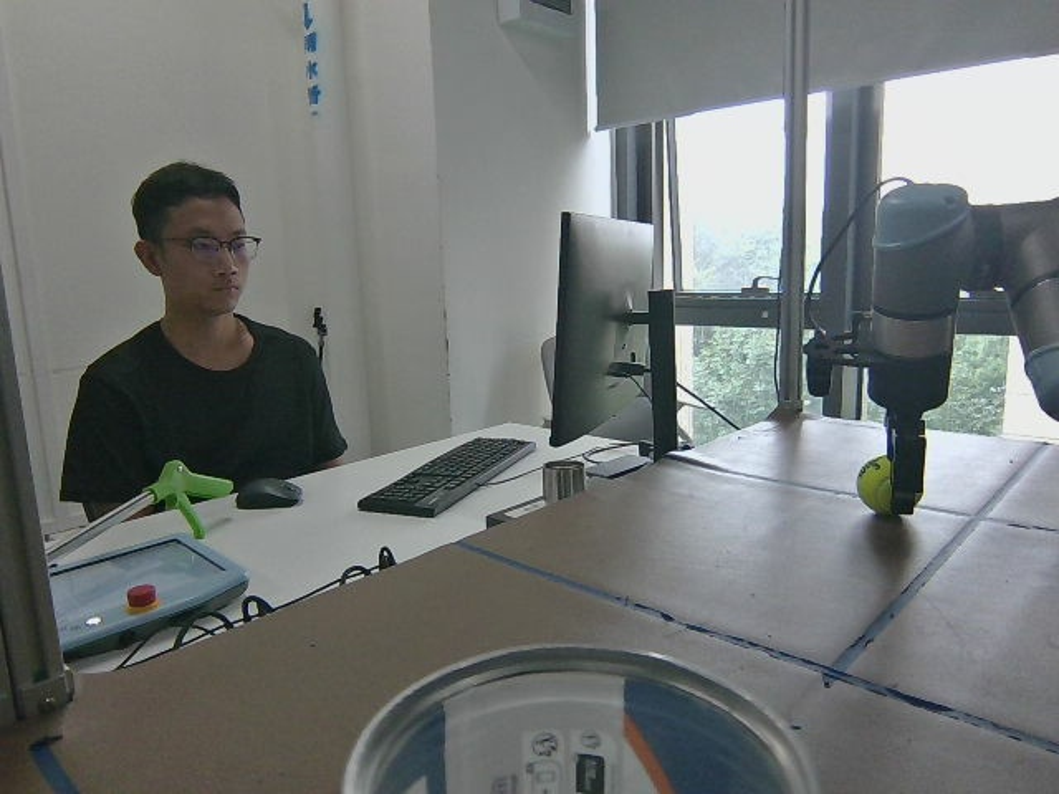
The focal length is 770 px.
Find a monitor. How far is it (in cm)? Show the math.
Pixel: (604, 252)
Endpoints: (600, 425), (604, 216)
Size in the image = √((604 - 600)² + (425 - 216)²) = 209 px
Real size ≈ 32.2 cm
Depth = focal length · real size / size in the image = 770 · 32.2 / 209 = 118.6 cm
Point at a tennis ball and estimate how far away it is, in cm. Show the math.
Pixel: (872, 478)
Endpoints: (873, 459), (875, 512)
Size in the image = √((875 - 873)² + (512 - 459)²) = 53 px
Real size ≈ 5.7 cm
Depth = focal length · real size / size in the image = 770 · 5.7 / 53 = 82.8 cm
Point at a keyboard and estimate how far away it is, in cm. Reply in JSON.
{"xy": [447, 478], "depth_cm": 134.7}
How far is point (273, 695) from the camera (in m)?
0.532
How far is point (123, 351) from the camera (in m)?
1.392
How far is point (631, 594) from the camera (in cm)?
67.3
